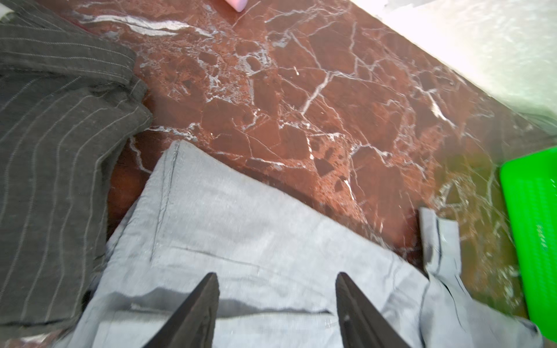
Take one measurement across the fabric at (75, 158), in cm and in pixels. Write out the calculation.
Real size: about 20.9 cm
Edges: (75, 26), (75, 319)
Size in the image = 319 - 26 = 293 px
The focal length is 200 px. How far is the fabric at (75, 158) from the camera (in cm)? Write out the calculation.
Depth = focal length * real size / size in the image = 200 * 20.9 / 293 = 14.3 cm
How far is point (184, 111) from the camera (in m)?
0.214
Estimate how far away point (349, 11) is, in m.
0.315
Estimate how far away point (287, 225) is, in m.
0.224
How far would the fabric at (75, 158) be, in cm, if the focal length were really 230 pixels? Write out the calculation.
Depth = focal length * real size / size in the image = 230 * 20.9 / 293 = 16.4 cm
